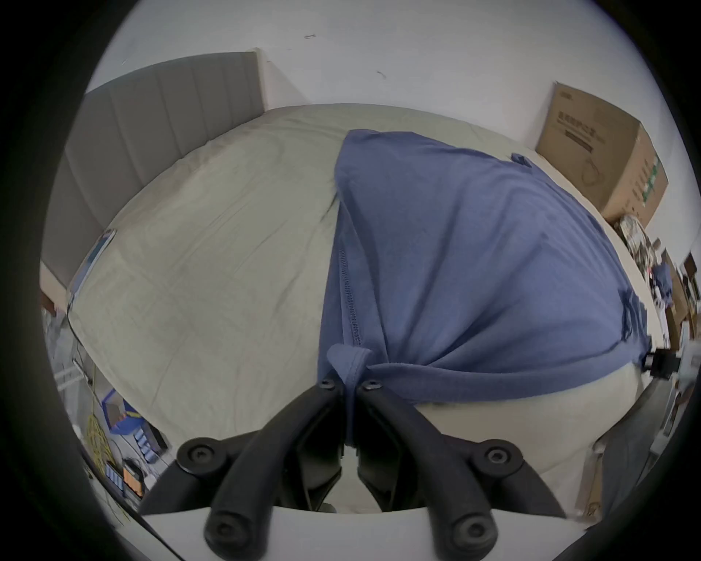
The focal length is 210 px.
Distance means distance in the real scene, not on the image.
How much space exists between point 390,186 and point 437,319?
0.171 m

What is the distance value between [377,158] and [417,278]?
222 millimetres

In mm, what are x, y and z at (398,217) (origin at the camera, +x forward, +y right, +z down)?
(196, 48, -63)

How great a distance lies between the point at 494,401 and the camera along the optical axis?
10.8 cm

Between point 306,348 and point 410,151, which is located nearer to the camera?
point 306,348

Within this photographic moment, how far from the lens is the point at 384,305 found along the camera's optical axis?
141mm

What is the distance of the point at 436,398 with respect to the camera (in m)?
0.109

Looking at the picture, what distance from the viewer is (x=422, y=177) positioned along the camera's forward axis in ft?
0.809

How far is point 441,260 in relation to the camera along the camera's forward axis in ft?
0.536

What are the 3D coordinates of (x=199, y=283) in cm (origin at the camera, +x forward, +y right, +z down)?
(14.7, -12.9, 0.2)

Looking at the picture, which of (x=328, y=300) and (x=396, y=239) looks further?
(x=396, y=239)

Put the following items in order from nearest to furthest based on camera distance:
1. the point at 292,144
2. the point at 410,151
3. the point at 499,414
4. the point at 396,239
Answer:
the point at 499,414 < the point at 396,239 < the point at 410,151 < the point at 292,144

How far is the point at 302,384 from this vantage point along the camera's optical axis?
0.108 metres

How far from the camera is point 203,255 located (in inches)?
6.56

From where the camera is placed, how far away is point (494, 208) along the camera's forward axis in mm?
216

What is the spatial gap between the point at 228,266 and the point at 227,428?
126mm

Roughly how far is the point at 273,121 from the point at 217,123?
0.758ft

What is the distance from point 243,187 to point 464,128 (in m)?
0.805

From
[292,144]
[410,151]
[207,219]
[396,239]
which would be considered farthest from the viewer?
[292,144]

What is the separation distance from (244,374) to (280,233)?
125 millimetres

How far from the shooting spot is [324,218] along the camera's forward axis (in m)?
0.194

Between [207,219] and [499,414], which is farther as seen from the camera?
[207,219]

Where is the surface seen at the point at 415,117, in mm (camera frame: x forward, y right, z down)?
(573, 235, -595)
